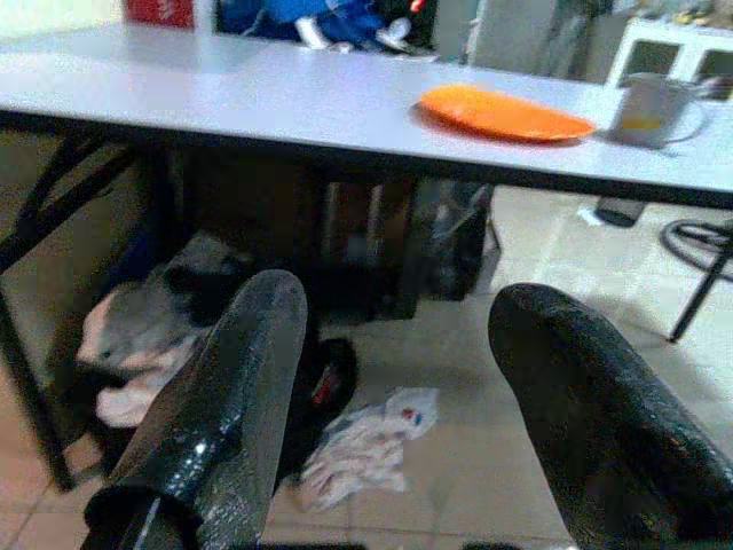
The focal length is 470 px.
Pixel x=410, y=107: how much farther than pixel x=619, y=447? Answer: 20.4 inches
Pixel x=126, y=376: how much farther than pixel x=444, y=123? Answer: 7.9 inches
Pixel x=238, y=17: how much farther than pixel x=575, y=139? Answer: 19.7 inches
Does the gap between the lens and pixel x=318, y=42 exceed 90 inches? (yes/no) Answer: no
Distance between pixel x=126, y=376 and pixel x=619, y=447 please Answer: 31.5 inches
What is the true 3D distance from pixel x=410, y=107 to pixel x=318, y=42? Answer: 22.1 inches
